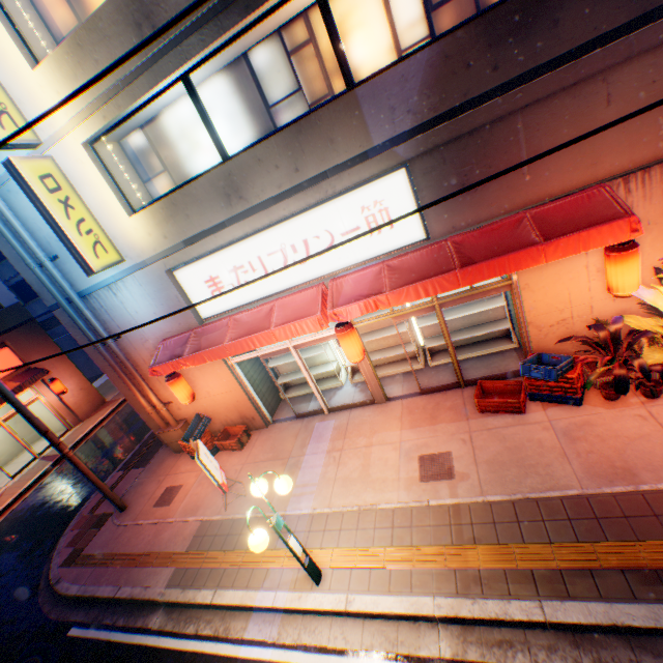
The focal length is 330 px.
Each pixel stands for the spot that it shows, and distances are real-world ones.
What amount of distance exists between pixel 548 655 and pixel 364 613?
2413 mm

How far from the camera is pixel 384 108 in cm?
566

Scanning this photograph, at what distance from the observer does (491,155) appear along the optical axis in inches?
233

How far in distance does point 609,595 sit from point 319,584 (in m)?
4.09

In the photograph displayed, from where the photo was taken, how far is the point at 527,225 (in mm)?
5668

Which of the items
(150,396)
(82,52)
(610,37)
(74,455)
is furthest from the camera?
(150,396)

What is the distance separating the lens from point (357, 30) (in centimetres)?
602

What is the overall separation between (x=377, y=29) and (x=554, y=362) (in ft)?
23.6

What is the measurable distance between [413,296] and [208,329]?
5252 millimetres

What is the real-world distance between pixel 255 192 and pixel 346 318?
3.20m

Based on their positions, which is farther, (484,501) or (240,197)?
(240,197)

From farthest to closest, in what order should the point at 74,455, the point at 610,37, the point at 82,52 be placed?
the point at 74,455 → the point at 82,52 → the point at 610,37

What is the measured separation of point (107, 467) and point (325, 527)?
10.8 meters

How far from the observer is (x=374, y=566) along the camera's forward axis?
18.1ft

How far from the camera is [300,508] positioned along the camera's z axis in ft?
23.5

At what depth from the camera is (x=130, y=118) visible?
6.78 meters

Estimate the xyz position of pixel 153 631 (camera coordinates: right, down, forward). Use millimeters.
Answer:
(-3410, 5757, 6363)

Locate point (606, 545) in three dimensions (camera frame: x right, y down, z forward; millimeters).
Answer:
(3747, 2914, 4516)

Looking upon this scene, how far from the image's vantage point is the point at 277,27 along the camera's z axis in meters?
6.14

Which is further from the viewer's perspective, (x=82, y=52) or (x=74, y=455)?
(x=74, y=455)

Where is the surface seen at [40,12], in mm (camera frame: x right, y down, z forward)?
(-6064, -6648, 6918)

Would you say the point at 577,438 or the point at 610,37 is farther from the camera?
the point at 577,438

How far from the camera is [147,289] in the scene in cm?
861
